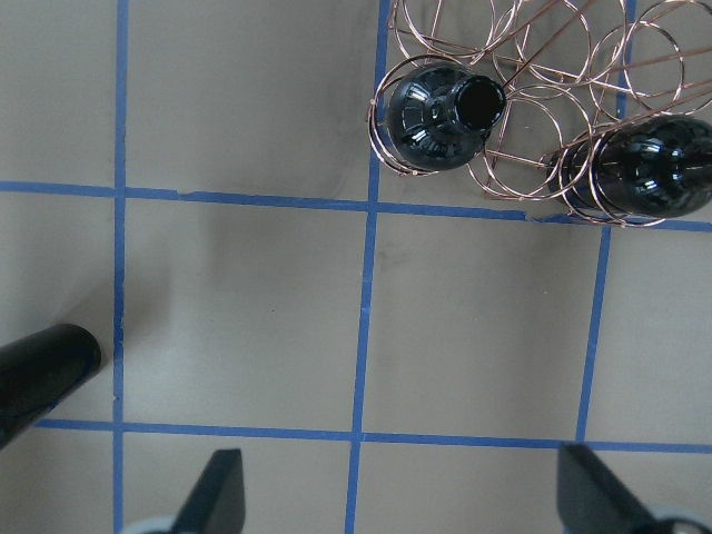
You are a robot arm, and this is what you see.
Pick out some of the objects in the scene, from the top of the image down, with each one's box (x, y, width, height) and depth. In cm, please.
dark glass bottle: [387, 62, 119, 109], 30.8 cm
dark glass bottle: [562, 116, 150, 102], 34.6 cm
dark glass bottle: [0, 325, 101, 123], 42.0 cm

